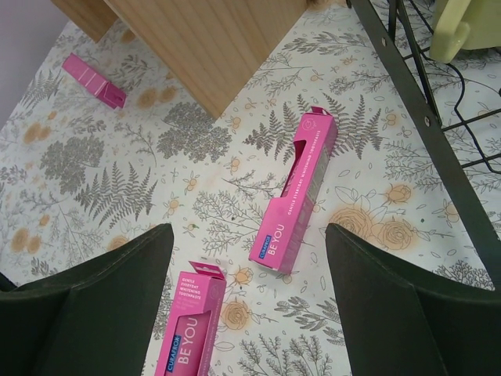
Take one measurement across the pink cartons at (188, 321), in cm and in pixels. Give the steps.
Physical span: about 4.8 cm
Edge pixels: (169, 316), (216, 328)
Span in pixels = sqrt((216 - 169)^2 + (328 - 316)^2) = 49 px
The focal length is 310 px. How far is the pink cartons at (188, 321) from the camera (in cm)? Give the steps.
Distance = focal length * physical span / span in pixels = 310 * 4.8 / 49 = 30.4 cm
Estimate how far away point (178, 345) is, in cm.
29.0
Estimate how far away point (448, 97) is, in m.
0.297
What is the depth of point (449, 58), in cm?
26.1
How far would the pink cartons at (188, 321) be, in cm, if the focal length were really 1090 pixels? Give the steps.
Distance = focal length * physical span / span in pixels = 1090 * 4.8 / 49 = 106.8 cm
